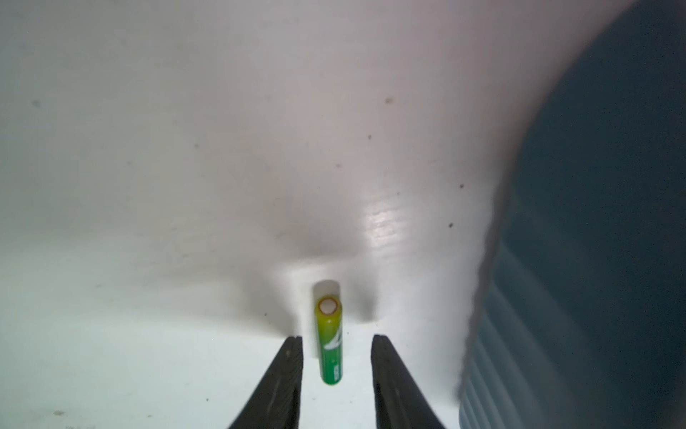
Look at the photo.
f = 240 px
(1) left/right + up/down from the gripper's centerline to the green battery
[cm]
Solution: 0.5 left, 1.8 up
